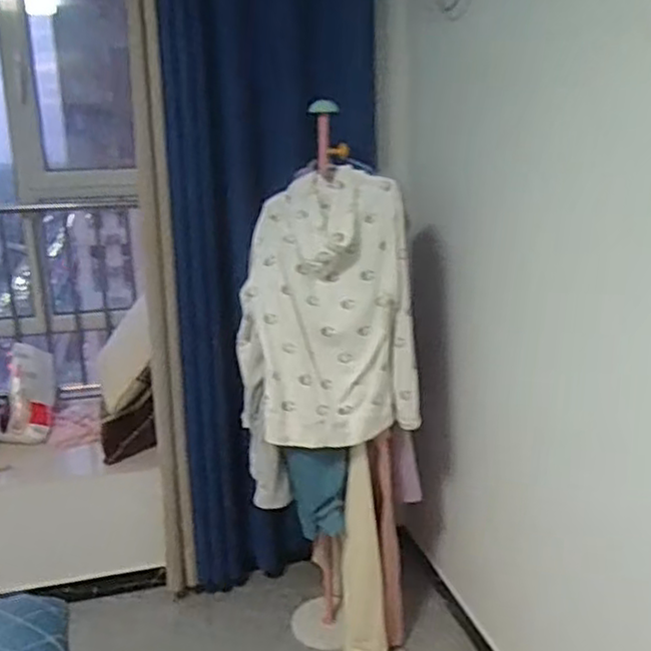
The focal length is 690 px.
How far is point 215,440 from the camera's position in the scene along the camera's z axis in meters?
2.314

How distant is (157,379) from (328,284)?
2.447 feet

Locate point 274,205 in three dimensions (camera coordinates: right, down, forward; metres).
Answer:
(-0.138, -0.327, 1.885)

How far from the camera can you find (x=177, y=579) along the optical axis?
95.72 inches

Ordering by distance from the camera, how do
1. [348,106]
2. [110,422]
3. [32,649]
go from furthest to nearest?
[110,422] → [348,106] → [32,649]

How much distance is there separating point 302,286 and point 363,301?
164 millimetres

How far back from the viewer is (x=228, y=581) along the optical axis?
244.7 centimetres

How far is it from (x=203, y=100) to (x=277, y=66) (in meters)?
0.245

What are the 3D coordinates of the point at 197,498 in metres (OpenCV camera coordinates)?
(-0.437, 0.591, 2.362)

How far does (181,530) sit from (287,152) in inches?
52.42

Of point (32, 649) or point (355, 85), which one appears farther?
point (355, 85)

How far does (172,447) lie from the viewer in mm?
2298

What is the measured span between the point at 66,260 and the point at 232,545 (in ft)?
4.271

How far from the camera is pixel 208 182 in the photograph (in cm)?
210.2

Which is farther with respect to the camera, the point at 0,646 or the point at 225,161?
the point at 225,161

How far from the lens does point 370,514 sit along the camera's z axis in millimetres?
1986

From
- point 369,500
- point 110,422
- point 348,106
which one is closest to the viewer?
point 369,500

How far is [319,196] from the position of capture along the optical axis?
1860mm

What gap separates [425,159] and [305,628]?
1618 millimetres

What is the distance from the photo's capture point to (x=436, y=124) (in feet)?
7.711

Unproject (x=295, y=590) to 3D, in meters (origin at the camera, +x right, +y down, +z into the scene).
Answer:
(-0.103, 0.923, 2.406)

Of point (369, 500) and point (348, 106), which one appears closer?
point (369, 500)

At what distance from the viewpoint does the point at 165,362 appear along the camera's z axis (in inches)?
87.61
